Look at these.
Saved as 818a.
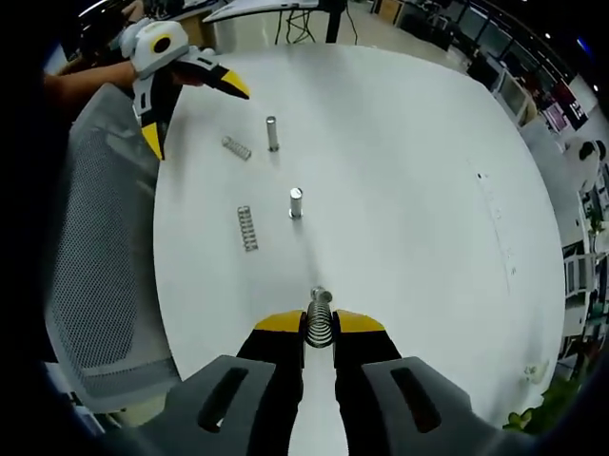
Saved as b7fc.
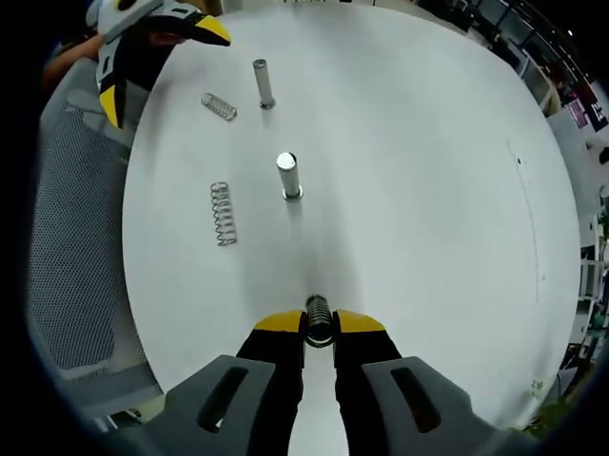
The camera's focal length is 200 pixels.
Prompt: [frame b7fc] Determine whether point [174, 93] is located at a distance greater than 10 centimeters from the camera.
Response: Yes.

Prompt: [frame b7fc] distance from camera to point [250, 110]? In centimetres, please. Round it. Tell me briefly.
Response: Around 18 centimeters.

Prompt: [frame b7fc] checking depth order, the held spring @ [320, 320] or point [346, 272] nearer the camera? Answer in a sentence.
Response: The nearer one is the held spring @ [320, 320].

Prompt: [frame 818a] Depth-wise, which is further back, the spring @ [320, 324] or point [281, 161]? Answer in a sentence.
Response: I think point [281, 161].

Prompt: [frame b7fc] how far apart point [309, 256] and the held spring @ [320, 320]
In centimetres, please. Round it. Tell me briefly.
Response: roughly 6 centimeters

